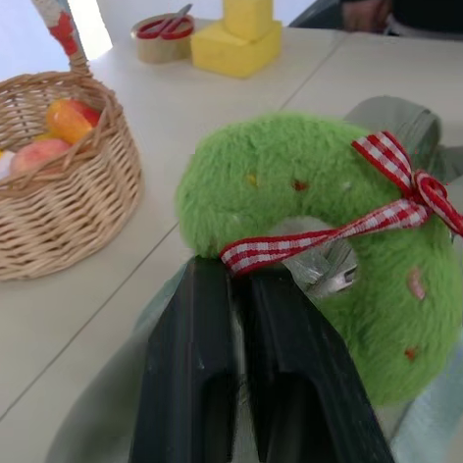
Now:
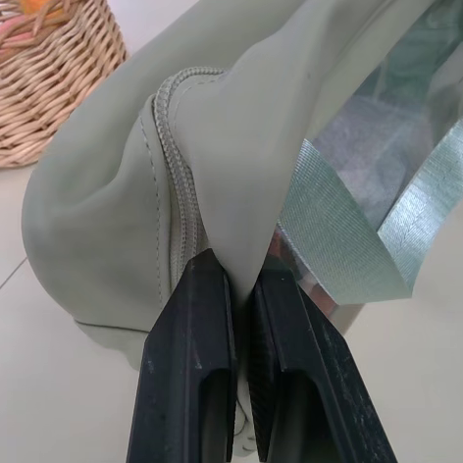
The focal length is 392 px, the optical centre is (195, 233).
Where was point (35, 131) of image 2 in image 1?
[50, 250]
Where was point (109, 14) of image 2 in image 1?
[130, 140]
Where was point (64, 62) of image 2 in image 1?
[86, 190]
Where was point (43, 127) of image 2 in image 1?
[59, 246]
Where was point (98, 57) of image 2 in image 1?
[118, 182]
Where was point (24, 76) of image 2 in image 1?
[47, 204]
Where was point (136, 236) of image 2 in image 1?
out of view
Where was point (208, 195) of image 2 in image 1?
out of view
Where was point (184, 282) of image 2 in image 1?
on the gripper
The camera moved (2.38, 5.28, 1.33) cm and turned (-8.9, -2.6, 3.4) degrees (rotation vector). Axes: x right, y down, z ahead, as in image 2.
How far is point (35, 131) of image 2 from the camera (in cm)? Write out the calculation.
Same point in image 1: (50, 250)
Lens distortion: small
Without the rotation = (50, 250) rotated by (8.9, 2.6, -3.4) degrees = (69, 197)
Shift in y = 197 - 131 = 66 px
Pixels from centre = 197 - 233 = -36 px
Depth = (focal length * move down - pixels from centre * move ahead) / shift = (392 * 5.28 - (-36) * 1.33) / 66 = (2069.76 - (-47.88)) / 66 = 2117.64 / 66 = 32.1 cm
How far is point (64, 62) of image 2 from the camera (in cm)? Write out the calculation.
Same point in image 1: (86, 190)
Lens distortion: small
Without the rotation = (86, 190) rotated by (8.9, 2.6, -3.4) degrees = (98, 134)
Shift in y = 134 - 62 = 72 px
Pixels from centre = 134 - 233 = -99 px
Depth = (focal length * move down - pixels from centre * move ahead) / shift = (392 * 5.28 - (-99) * 1.33) / 72 = (2069.76 - (-131.67)) / 72 = 2201.43 / 72 = 30.6 cm
